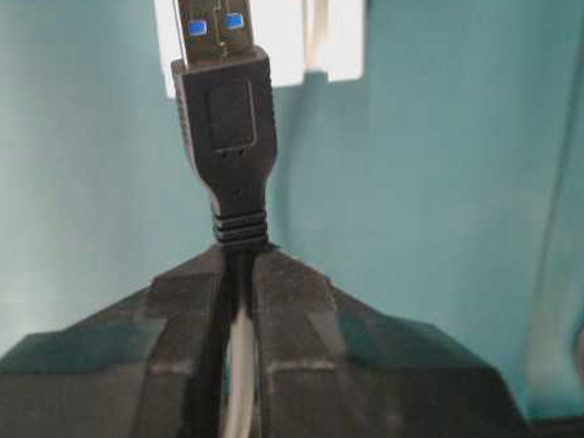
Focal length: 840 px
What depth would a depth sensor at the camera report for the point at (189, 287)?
0.120 m.

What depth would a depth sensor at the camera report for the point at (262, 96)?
0.150 m.

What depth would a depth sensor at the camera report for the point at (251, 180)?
0.154 m.

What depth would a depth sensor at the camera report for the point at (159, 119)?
0.276 m.

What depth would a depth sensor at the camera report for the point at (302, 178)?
0.297 m.

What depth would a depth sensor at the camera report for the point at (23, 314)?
0.304 m.

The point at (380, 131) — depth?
0.297 m.

